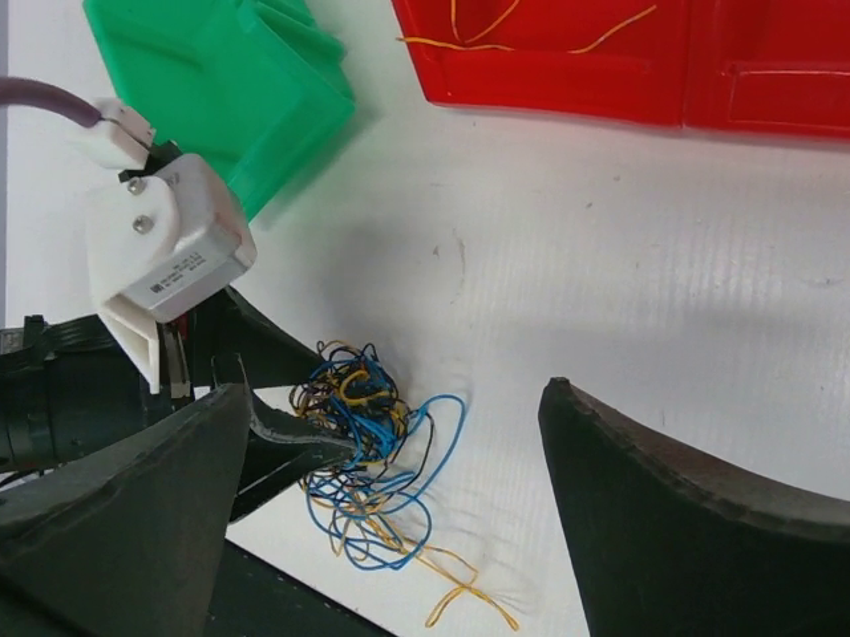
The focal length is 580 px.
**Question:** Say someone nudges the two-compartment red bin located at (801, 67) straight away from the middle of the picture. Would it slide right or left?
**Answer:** right

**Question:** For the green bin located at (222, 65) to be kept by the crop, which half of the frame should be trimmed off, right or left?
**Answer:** right

